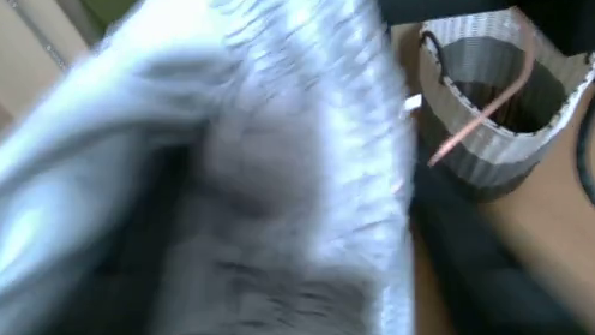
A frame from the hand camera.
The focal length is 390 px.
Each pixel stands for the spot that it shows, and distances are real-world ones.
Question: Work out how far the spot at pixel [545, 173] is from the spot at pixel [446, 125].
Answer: roughly 410 millimetres

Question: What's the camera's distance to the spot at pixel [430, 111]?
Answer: roughly 1141 millimetres

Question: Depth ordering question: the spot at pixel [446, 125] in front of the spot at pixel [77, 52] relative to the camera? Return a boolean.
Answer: false

